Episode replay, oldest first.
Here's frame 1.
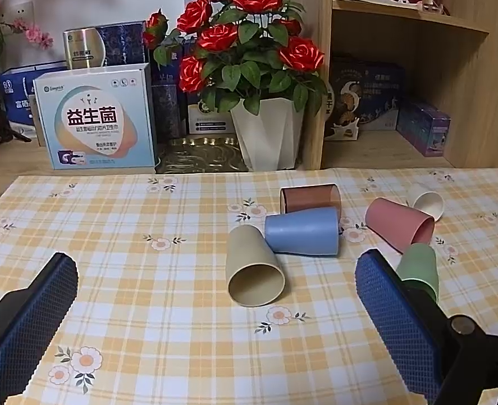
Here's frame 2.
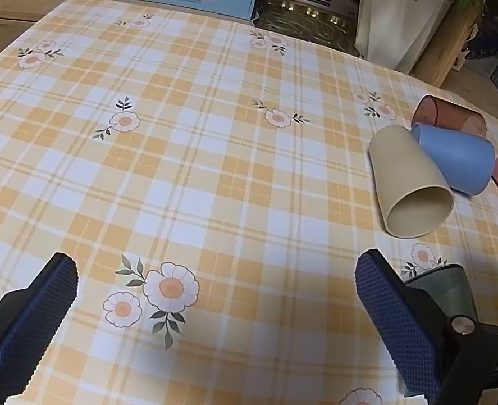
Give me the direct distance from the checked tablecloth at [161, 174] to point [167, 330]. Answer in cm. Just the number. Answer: 13.9
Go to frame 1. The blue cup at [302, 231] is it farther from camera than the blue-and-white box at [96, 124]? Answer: no
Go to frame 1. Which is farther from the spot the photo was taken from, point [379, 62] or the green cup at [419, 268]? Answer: point [379, 62]
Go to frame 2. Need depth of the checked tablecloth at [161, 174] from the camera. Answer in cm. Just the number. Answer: 30.2
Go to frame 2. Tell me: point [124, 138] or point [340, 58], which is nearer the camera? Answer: point [124, 138]
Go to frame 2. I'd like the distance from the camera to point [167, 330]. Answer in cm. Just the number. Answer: 22.7
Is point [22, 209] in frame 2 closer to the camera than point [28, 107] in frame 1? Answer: yes
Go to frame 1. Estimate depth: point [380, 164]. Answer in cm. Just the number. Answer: 83.0
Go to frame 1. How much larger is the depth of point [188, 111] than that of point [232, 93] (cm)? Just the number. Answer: 28.3
